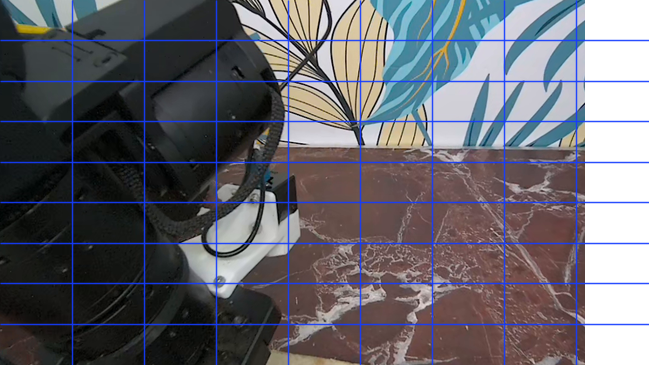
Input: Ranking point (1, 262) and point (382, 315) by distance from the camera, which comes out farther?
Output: point (382, 315)
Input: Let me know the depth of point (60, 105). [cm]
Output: about 13 cm
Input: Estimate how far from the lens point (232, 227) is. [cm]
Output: about 24 cm
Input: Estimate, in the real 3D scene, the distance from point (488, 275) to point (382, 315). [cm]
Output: about 12 cm
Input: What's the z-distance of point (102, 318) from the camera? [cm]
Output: about 17 cm
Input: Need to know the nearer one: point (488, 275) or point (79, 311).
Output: point (79, 311)
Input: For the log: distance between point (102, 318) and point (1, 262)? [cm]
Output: about 4 cm
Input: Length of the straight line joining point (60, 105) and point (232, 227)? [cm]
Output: about 12 cm
